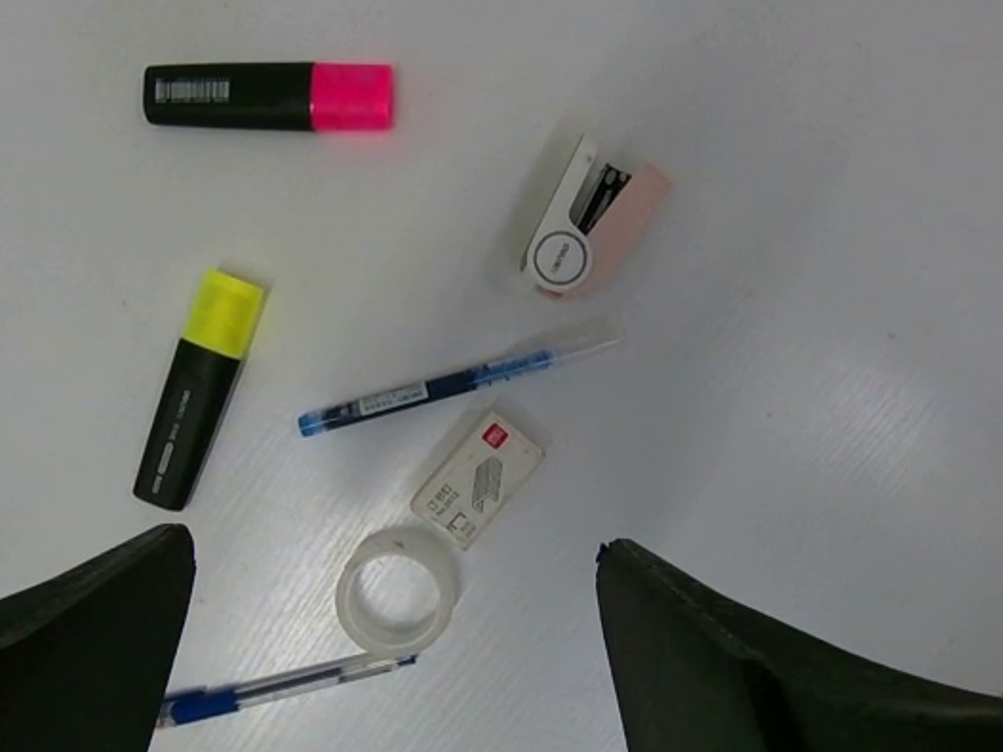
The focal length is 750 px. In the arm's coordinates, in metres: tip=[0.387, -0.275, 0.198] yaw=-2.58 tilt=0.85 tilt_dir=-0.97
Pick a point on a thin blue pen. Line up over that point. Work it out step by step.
Thin blue pen: pixel (195, 705)
Where the gripper would land: (428, 490)
Gap right in the picture ≈ -0.106 m
Gap up in the picture ≈ -0.099 m
Picture right, in the arm's axes = (cos(yaw), sin(yaw)) = (cos(-2.58), sin(-2.58)) = (-0.846, -0.533)
Picture up, in the arm's axes = (-sin(yaw), cos(yaw)) = (0.533, -0.846)
Move = gap right × picture right + gap up × picture up = -0.106 × (-0.846, -0.533) + (-0.099) × (0.533, -0.846) = (0.037, 0.140) m
Goal = tip + move = (0.387, -0.275) + (0.037, 0.140) = (0.424, -0.135) m
Distance to move = √(0.037² + 0.140²) = 0.145 m
Lined up before moving (within 0.02 m)? 0.145 ≥ 0.02, so no
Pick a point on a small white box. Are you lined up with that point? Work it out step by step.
Small white box: pixel (493, 457)
Where the gripper would land: (428, 490)
Gap right in the picture ≈ 0.027 m
Gap up in the picture ≈ 0.014 m
Picture right, in the arm's axes = (cos(yaw), sin(yaw)) = (cos(-2.58), sin(-2.58)) = (-0.846, -0.533)
Picture up, in the arm's axes = (-sin(yaw), cos(yaw)) = (0.533, -0.846)
Move = gap right × picture right + gap up × picture up = 0.027 × (-0.846, -0.533) + 0.014 × (0.533, -0.846) = (-0.015, -0.026) m
Goal = tip + move = (0.387, -0.275) + (-0.015, -0.026) = (0.372, -0.301) m
Distance to move = √((-0.015)² + (-0.026)²) = 0.030 m
Lined up (within 0.02 m)? 0.030 ≥ 0.02, so no
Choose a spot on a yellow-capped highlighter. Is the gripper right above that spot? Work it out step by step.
Yellow-capped highlighter: pixel (216, 341)
Where the gripper would land: (428, 490)
Gap right in the picture ≈ -0.090 m
Gap up in the picture ≈ 0.062 m
Picture right, in the arm's axes = (cos(yaw), sin(yaw)) = (cos(-2.58), sin(-2.58)) = (-0.846, -0.533)
Picture up, in the arm's axes = (-sin(yaw), cos(yaw)) = (0.533, -0.846)
Move = gap right × picture right + gap up × picture up = -0.090 × (-0.846, -0.533) + 0.062 × (0.533, -0.846) = (0.109, -0.004) m
Goal = tip + move = (0.387, -0.275) + (0.109, -0.004) = (0.496, -0.279) m
Distance to move = √(0.109² + (-0.004)²) = 0.109 m
Lined up (within 0.02 m)? 0.109 ≥ 0.02, so no
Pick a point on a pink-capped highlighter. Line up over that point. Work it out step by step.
Pink-capped highlighter: pixel (236, 96)
Where the gripper would land: (428, 490)
Gap right in the picture ≈ -0.079 m
Gap up in the picture ≈ 0.163 m
Picture right, in the arm's axes = (cos(yaw), sin(yaw)) = (cos(-2.58), sin(-2.58)) = (-0.846, -0.533)
Picture up, in the arm's axes = (-sin(yaw), cos(yaw)) = (0.533, -0.846)
Move = gap right × picture right + gap up × picture up = -0.079 × (-0.846, -0.533) + 0.163 × (0.533, -0.846) = (0.154, -0.096) m
Goal = tip + move = (0.387, -0.275) + (0.154, -0.096) = (0.541, -0.371) m
Distance to move = √(0.154² + (-0.096)²) = 0.181 m
Lined up before moving (within 0.02 m)? 0.181 ≥ 0.02, so no
